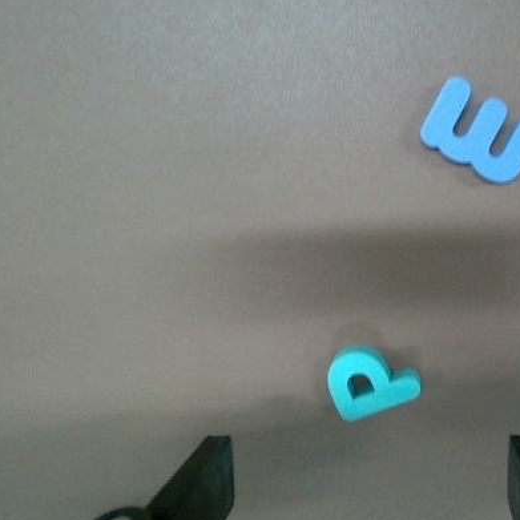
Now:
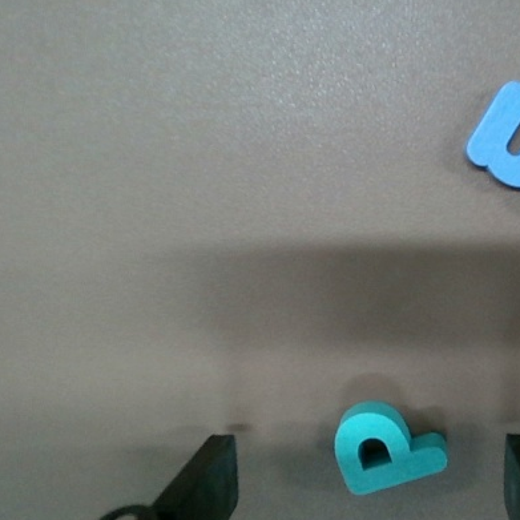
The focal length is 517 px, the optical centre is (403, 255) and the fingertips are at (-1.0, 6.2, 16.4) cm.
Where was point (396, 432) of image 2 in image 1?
[377, 368]
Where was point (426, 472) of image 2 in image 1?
[403, 399]
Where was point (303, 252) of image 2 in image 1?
[293, 227]
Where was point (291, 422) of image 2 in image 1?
[291, 367]
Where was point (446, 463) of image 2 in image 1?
[419, 390]
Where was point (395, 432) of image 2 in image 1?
[377, 368]
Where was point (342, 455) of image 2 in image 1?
[334, 389]
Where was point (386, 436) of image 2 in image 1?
[369, 371]
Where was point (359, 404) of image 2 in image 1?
[346, 347]
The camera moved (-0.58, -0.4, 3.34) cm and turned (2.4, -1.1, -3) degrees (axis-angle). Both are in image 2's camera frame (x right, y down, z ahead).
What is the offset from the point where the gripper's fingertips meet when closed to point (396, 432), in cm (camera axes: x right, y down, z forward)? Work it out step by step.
In image 1: (377, 368)
Lens distortion: small
Corrected for the turn = (377, 368) rotated by (-2.4, 1.1, 3) degrees = (380, 390)
Disparity in y = 390 - 432 = -42 px
Pixels from centre = 390 - 255 = 135 px
Depth = (focal length × move down - pixels from centre × move ahead) / disparity = (517 × (-0.4) - 135 × 3.34) / (-42) = (-206.8 - 450.9) / (-42) = -657.7 / (-42) = 15.7 cm
Right of the camera = (x - centre x) × depth / focal length = (396 - 403) × 15.7 / 517 = -0.2 cm
Down from the camera = (y - centre y) × depth / focal length = (432 - 255) × 15.7 / 517 = 5.4 cm
From the fingertips = (right, down, depth) - fingertips = (-0.2, 5.4, 15.7) - (-1.0, 6.2, 16.4) = (0.8, -0.8, -0.7) cm
Is that point where the fingertips would close? yes
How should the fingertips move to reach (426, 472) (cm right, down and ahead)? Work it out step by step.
In image 1: (403, 399)
Lens distortion: small
Corrected for the turn = (403, 399) rotated by (-2.4, 1.1, 3) degrees = (405, 423)
Disparity in y = 423 - 472 = -49 px
Pixels from centre = 423 - 255 = 168 px
Depth = (focal length × move down - pixels from centre × move ahead) / disparity = (517 × (-0.4) - 168 × 3.34) / (-49) = (-206.8 - 561.12) / (-49) = -767.92 / (-49) = 15.7 cm
Right of the camera = (x - centre x) × depth / focal length = (426 - 403) × 15.7 / 517 = 0.7 cm
Down from the camera = (y - centre y) × depth / focal length = (472 - 255) × 15.7 / 517 = 6.6 cm
From the fingertips = (right, down, depth) - fingertips = (0.7, 6.6, 15.7) - (-1.0, 6.2, 16.4) = (1.7, 0.4, -0.7) cm
Is that point where the fingertips would close? yes
